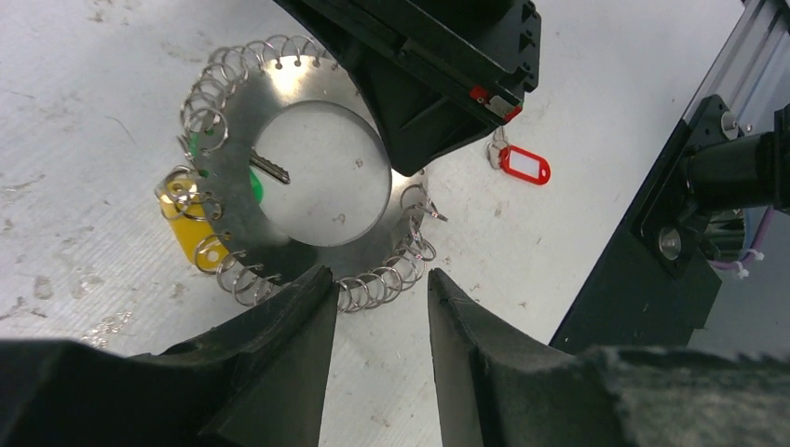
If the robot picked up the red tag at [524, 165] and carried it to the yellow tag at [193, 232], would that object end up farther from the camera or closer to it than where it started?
Closer.
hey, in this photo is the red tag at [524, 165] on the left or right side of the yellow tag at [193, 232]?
Right.
